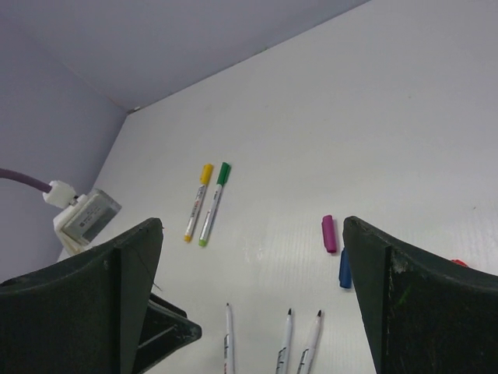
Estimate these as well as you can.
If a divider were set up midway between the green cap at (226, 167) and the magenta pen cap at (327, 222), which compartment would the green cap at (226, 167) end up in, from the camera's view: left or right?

left

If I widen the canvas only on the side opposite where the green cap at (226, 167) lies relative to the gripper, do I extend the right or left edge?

right

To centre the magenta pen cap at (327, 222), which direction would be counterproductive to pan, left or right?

left

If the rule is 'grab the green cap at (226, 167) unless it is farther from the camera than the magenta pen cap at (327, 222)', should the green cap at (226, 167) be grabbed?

no

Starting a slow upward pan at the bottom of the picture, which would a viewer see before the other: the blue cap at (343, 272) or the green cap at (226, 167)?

the blue cap

